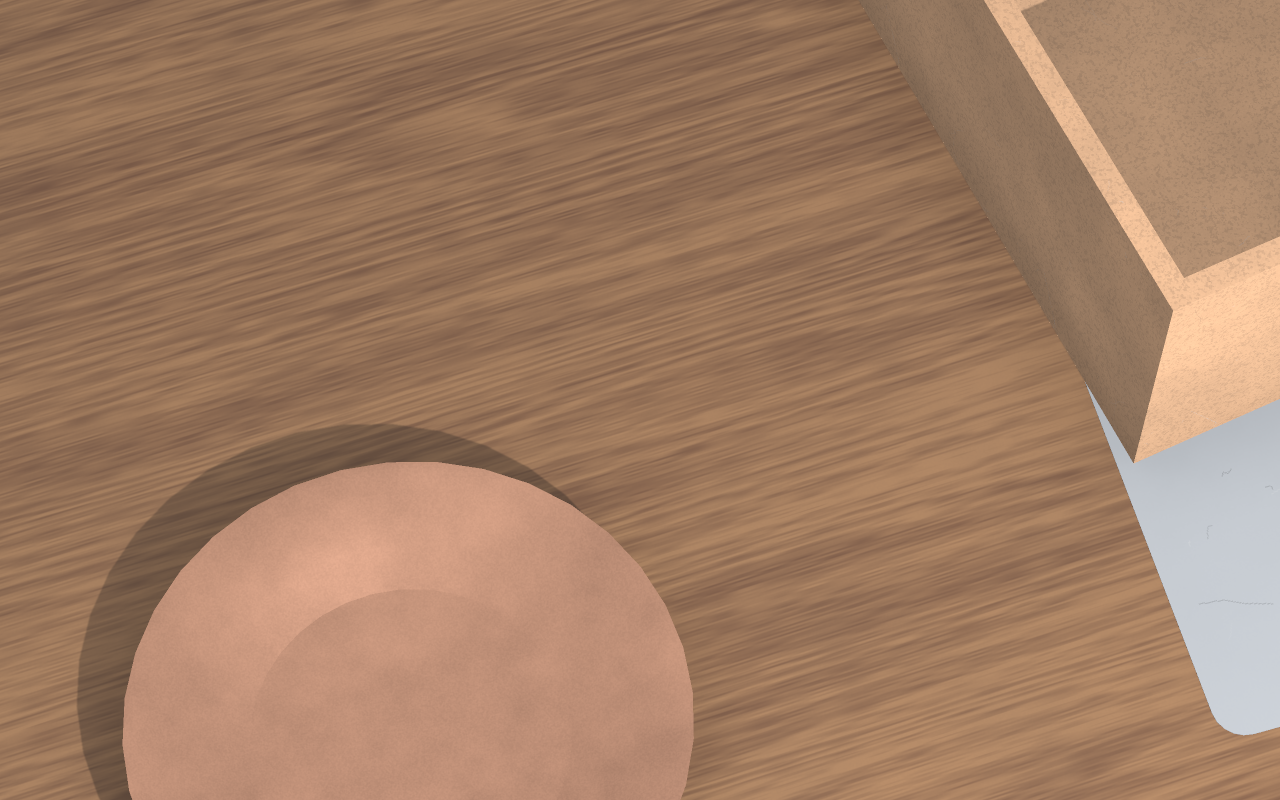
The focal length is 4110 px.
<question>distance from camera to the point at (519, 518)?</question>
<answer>148 cm</answer>
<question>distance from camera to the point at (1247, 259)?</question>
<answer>141 cm</answer>
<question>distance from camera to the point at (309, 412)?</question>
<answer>152 cm</answer>
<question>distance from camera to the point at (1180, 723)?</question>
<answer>147 cm</answer>
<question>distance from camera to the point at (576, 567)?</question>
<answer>148 cm</answer>
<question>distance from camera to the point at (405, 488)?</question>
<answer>149 cm</answer>
